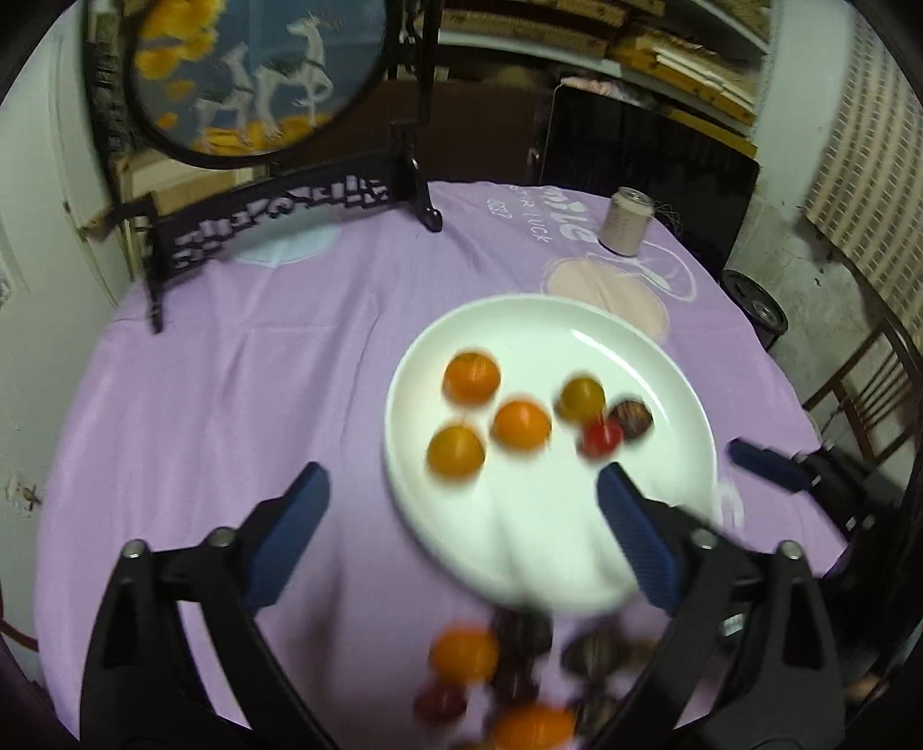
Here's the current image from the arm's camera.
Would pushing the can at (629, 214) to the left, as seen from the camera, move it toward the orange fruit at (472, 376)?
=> yes
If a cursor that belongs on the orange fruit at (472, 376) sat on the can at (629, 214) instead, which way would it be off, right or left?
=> right
